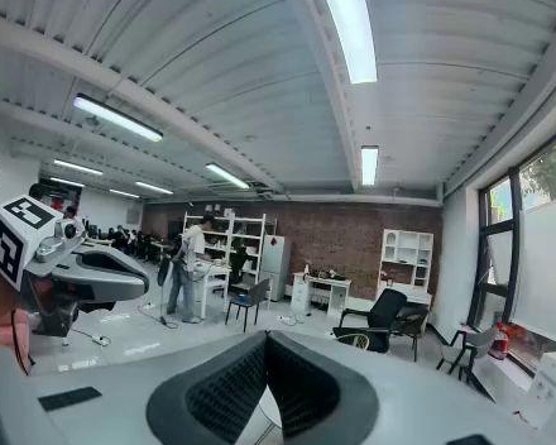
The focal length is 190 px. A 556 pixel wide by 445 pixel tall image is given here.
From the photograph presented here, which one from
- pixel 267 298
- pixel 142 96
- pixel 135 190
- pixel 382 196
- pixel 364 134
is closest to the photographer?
pixel 142 96

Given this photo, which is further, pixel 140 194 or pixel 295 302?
pixel 140 194

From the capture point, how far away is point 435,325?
3.062 metres

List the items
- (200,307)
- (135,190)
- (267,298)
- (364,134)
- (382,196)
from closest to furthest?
(364,134) < (200,307) < (382,196) < (267,298) < (135,190)

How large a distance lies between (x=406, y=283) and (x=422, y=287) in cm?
36.7

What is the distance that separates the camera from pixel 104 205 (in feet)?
15.615

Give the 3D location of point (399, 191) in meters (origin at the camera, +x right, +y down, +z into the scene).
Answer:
(2.914, -0.770, 4.184)

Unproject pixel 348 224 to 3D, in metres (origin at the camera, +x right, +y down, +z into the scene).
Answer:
(1.708, 0.035, 4.540)

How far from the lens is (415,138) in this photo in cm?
229.9

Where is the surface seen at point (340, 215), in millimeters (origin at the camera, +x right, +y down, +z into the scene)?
(1548, -181, 4645)

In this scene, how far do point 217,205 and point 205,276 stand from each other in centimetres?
314.1

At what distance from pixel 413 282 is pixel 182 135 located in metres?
5.223

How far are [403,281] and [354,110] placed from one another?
11.815 feet

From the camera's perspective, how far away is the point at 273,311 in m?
3.715

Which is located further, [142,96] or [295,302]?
[295,302]

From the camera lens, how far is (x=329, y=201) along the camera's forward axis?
4805mm

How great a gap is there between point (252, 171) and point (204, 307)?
289.3 centimetres

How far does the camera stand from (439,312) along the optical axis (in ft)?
10.061

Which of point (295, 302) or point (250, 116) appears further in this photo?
point (295, 302)

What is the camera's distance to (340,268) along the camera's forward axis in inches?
175.32

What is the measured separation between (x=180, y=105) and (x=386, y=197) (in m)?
4.145

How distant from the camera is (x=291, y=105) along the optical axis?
2.187m

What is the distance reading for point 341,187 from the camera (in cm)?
477.8
